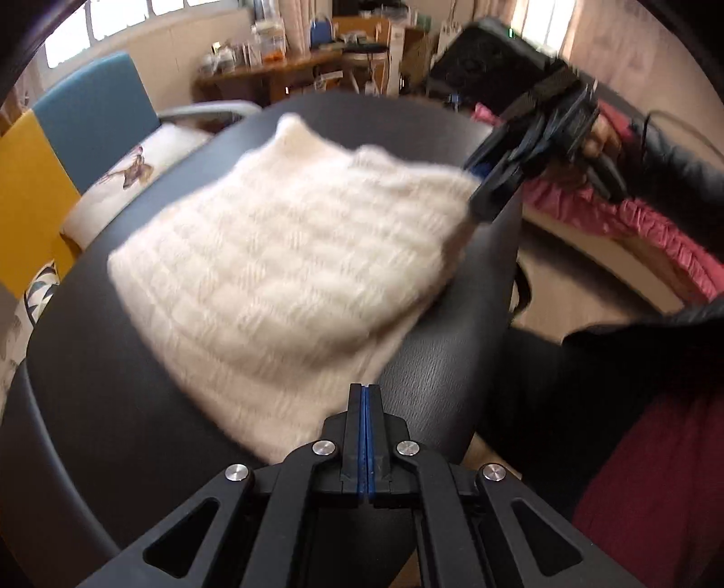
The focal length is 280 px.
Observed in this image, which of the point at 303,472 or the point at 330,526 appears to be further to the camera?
the point at 330,526

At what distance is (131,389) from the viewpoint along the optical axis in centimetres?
19.1

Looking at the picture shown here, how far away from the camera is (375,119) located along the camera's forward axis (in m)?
0.445

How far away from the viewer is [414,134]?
1.366 ft

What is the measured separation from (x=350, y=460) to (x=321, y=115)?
58.9cm

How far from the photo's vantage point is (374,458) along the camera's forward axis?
0.075m

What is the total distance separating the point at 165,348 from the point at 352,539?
0.190 meters

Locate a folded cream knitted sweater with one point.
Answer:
[290, 272]

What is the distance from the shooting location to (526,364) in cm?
30.4

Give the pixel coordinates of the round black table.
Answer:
(113, 398)

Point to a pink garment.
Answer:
[634, 226]

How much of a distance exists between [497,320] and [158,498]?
348 mm

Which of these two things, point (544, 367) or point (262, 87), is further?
point (262, 87)

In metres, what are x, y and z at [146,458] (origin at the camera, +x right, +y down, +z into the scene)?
(-0.187, 0.124, 0.164)

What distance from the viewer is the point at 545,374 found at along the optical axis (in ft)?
0.927

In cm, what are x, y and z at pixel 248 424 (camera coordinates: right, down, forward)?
(-7.3, 7.0, 16.0)

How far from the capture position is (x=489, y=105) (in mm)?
175

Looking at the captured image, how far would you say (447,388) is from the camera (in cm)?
20.9

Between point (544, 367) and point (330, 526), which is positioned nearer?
point (330, 526)

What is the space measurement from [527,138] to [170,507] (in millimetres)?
384
